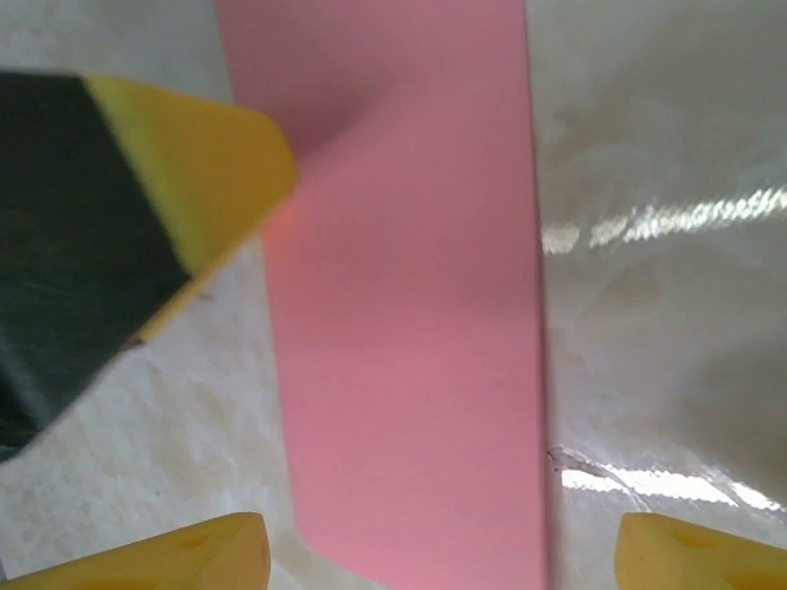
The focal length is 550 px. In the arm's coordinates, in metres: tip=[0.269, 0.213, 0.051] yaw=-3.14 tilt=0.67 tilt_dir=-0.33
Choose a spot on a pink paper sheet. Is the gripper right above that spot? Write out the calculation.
Pink paper sheet: pixel (401, 249)
Spot straight below the gripper: (552, 449)
Error right in the image ~ -0.043 m
Error up in the image ~ 0.043 m
Image right, in the arm's axes = (cos(yaw), sin(yaw)) = (cos(-3.14), sin(-3.14)) = (-1.000, -0.002)
Image up, in the arm's axes = (-sin(yaw), cos(yaw)) = (0.002, -1.000)
Move = error right * image right + error up * image up = -0.043 * (-1.000, -0.002) + 0.043 * (0.002, -1.000) = (0.043, -0.043) m
Target = tip + move = (0.269, 0.213) + (0.043, -0.043) = (0.312, 0.170) m
Length of the move = sqrt(0.043**2 + (-0.043)**2) = 0.061 m
Lined up (within 0.02 m)? 0.061 >= 0.02, so no
